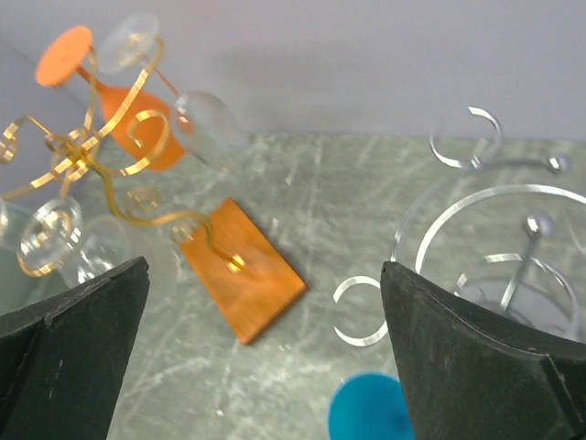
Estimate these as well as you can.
Estimate the distance between the camera and the spot at pixel (x=91, y=182). Tell me briefly. Answer: About 0.852 metres.
Estimate the distance between the camera and the spot at pixel (x=406, y=300). Tell me briefly. Answer: About 0.118 metres.
Estimate the distance between the camera and the spot at pixel (x=10, y=270). Tell me briefly. Answer: About 0.583 metres.
Estimate the distance between the camera and the spot at pixel (x=469, y=406). Tell me briefly. Answer: About 0.081 metres.
Estimate the distance between the camera and the spot at pixel (x=88, y=24). Tell me briefly. Answer: About 0.588 metres.
Estimate the distance between the camera and the spot at pixel (x=24, y=247). Tell me briefly. Answer: About 0.281 metres.
